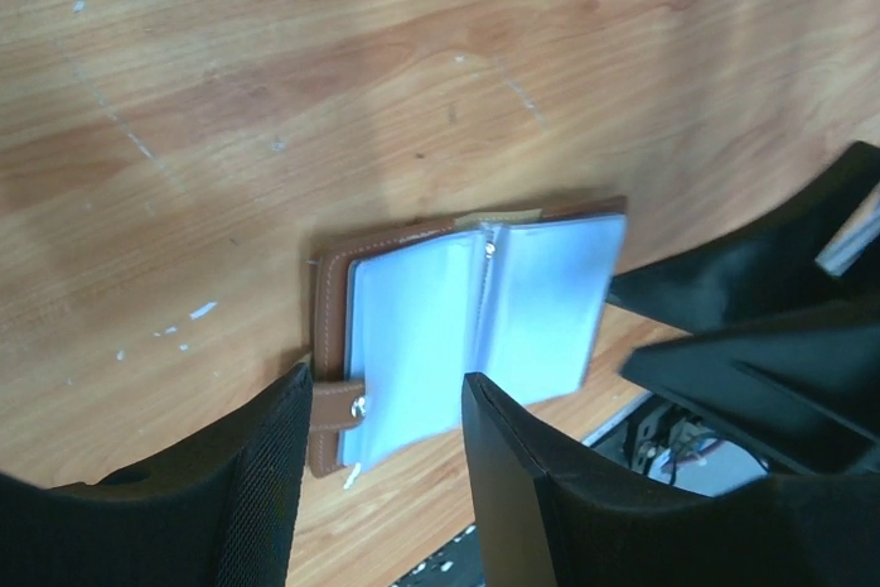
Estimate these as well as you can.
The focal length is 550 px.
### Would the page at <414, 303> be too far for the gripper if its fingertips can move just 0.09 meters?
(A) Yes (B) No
B

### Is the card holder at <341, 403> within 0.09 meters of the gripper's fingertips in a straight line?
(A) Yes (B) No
A

